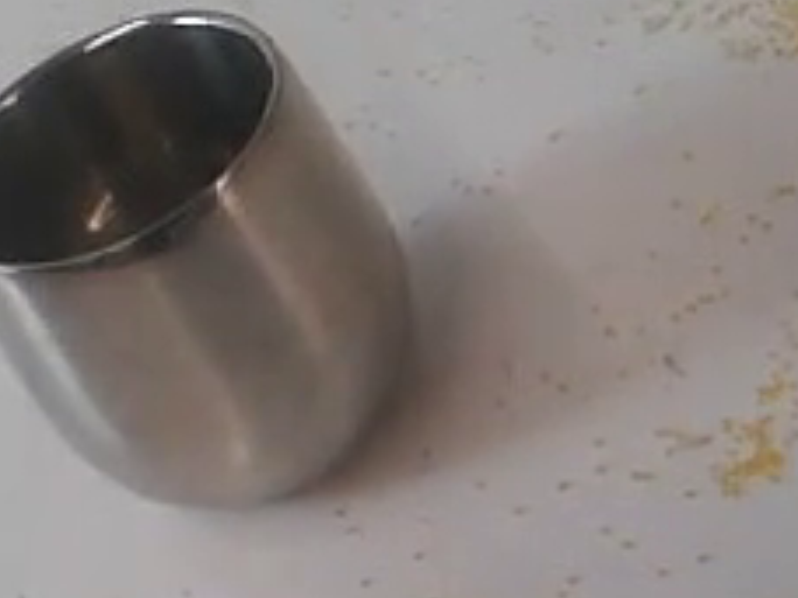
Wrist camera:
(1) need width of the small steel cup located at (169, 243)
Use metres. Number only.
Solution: 0.07
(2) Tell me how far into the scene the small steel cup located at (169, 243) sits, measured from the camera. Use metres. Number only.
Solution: 0.28
